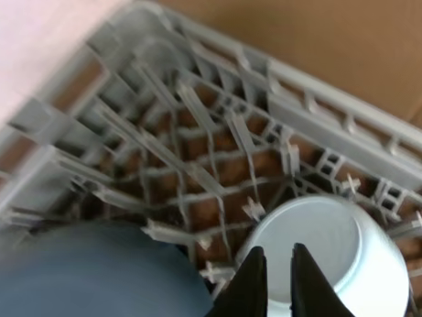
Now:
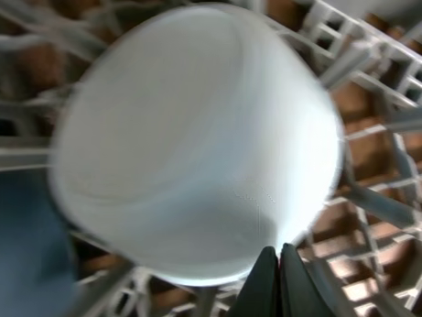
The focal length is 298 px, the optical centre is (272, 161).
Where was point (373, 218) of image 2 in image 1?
out of view
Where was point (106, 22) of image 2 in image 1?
[252, 190]
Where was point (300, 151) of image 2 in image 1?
[386, 286]
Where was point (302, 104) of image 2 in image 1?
[385, 258]
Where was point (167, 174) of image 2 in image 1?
hidden
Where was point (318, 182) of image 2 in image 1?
[396, 306]
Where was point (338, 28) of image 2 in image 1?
[396, 196]
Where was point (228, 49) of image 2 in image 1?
[344, 225]
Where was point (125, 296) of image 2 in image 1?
out of view
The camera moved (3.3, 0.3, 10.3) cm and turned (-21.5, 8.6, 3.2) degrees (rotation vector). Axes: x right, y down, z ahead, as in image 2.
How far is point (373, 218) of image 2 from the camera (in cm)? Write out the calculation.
In image 1: out of view, so can't triangulate
Depth by eye ≈ 20.6 cm
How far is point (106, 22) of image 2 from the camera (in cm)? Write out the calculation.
In image 1: (252, 190)
Lens distortion: small
With the camera's turn undone = (252, 190) rotated by (21.5, -8.6, -3.2) degrees = (203, 78)
Shift in x = 203 - 106 = 97 px
Pixels from centre = 203 - 272 = -69 px
Depth = (focal length × move right - pixels from centre × move ahead) / shift = (298 × 3.3 - (-69) × 10.3) / 97 = (983.4 - (-710.7)) / 97 = 1694.1 / 97 = 17.5 cm
